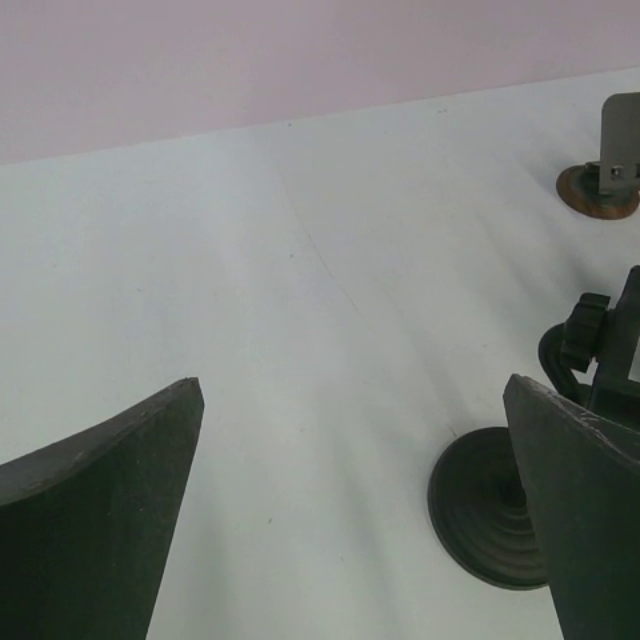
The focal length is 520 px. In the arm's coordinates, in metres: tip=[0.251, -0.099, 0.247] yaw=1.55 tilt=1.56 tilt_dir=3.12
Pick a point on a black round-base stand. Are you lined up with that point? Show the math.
Black round-base stand: at (476, 494)
Where the gripper would land, going straight down: (347, 582)
Gap right in the image ≈ 0.091 m
Gap up in the image ≈ 0.057 m
Image right, in the arm's axes = (cos(yaw), sin(yaw)) = (cos(1.55), sin(1.55)) = (0.021, 1.000)
Image up, in the arm's axes = (-sin(yaw), cos(yaw)) = (-1.000, 0.021)
Move = gap right × image right + gap up × image up = 0.091 × (0.021, 1.000) + 0.057 × (-1.000, 0.021) = (-0.055, 0.092) m
Target = tip + move = (0.251, -0.099) + (-0.055, 0.092) = (0.196, -0.007) m
Distance to move = √((-0.055)² + 0.092²) = 0.107 m
Lined up (within 0.02 m)? 0.107 ≥ 0.02, so no
